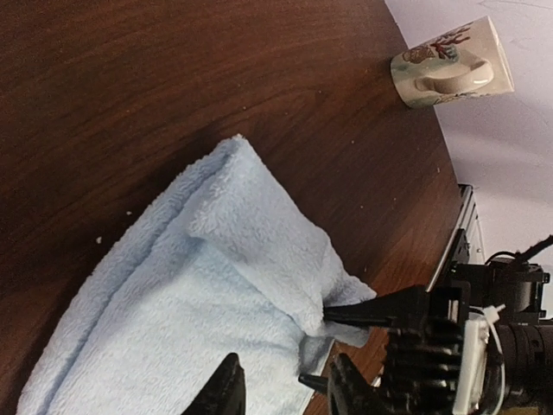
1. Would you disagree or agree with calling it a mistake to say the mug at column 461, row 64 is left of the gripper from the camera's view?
Agree.
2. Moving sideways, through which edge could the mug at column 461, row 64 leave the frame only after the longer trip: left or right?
Left.
